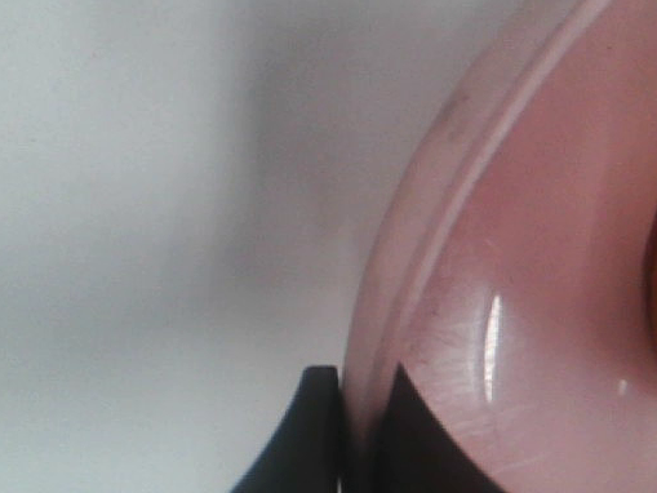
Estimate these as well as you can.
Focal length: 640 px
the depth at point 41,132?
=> 13.9 cm.
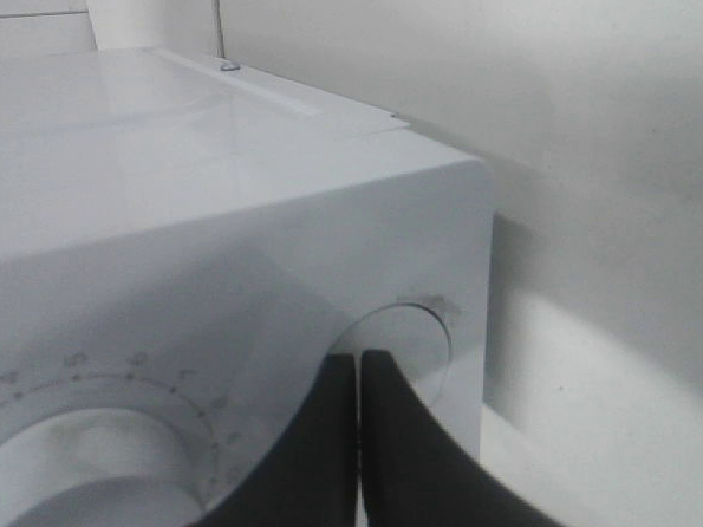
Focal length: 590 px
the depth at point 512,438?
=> 16.0 cm.
